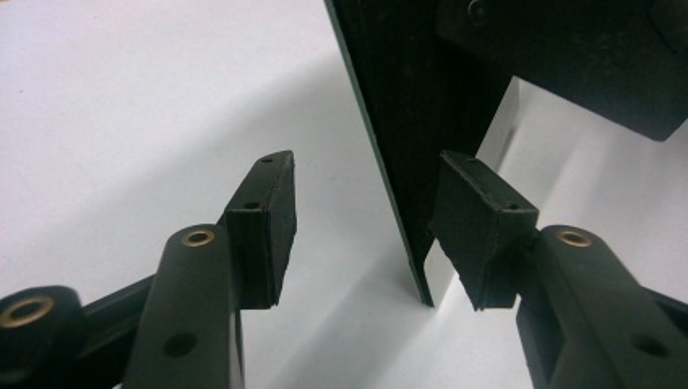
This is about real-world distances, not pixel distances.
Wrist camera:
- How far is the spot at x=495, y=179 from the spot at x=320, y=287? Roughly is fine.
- Estimated: 84 millimeters.
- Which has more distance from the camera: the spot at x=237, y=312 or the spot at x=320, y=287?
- The spot at x=320, y=287, by depth.
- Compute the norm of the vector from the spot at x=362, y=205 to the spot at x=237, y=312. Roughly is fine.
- Approximately 117 millimeters.
